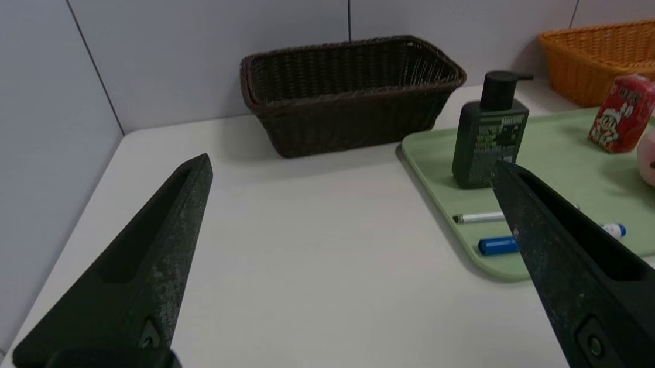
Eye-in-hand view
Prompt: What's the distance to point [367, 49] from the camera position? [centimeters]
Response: 61 cm

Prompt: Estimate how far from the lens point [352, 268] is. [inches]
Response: 15 in

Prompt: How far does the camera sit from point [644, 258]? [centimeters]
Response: 36 cm

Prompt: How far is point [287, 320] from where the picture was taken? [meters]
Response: 0.33 m

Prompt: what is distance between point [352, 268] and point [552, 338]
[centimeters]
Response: 17 cm

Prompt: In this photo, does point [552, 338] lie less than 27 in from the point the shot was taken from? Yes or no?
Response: Yes

